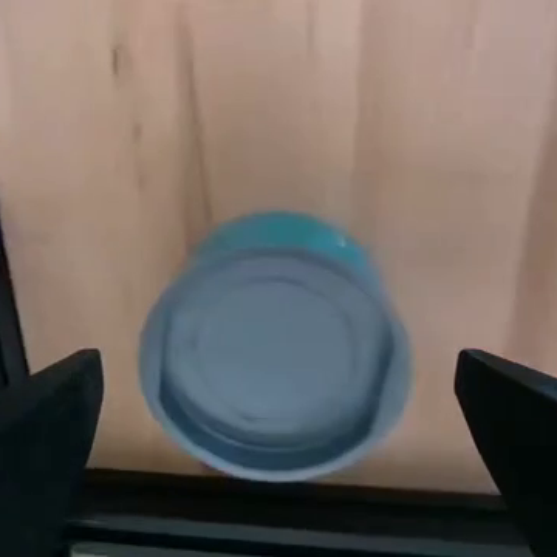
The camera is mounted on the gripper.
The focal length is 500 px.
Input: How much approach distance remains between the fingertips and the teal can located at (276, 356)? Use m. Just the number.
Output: 0.010
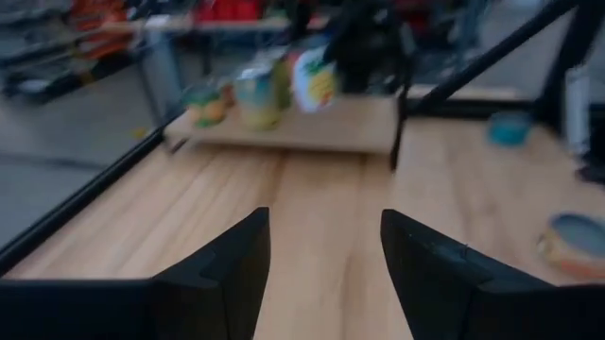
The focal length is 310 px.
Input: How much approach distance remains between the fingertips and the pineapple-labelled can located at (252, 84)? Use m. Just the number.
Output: 0.387
